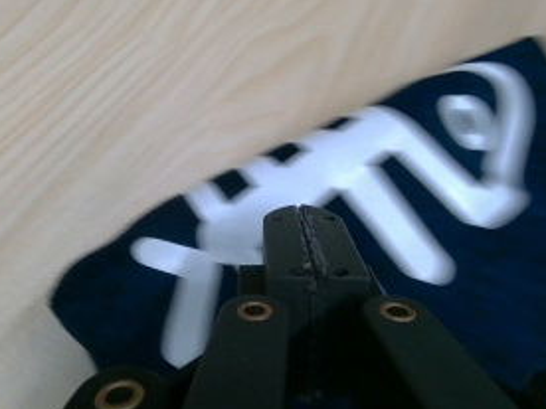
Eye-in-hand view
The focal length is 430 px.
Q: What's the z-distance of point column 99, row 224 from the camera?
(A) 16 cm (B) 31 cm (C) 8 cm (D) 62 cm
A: A
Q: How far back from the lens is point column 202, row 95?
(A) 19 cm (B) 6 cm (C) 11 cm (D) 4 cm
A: A
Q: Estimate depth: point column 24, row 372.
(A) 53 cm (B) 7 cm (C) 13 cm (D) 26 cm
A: C
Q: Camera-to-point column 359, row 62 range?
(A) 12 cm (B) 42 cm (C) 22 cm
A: C
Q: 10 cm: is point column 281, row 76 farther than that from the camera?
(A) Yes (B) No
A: A
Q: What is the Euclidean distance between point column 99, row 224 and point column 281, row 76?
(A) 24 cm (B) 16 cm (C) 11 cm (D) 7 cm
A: C
